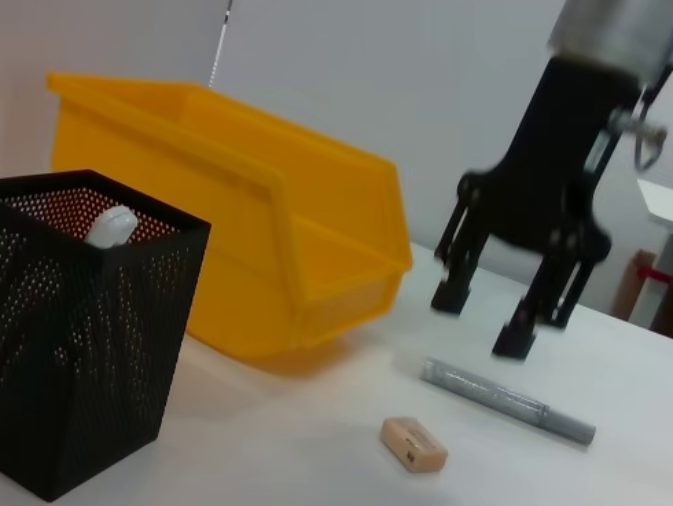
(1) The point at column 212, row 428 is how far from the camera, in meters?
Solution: about 0.42 meters
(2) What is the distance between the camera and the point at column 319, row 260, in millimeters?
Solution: about 590 millimeters
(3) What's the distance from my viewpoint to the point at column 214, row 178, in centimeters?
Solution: about 47 centimeters
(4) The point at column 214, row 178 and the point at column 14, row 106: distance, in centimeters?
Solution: about 23 centimeters
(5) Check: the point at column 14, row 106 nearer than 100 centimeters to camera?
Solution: yes
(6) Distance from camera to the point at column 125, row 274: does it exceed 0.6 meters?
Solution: no
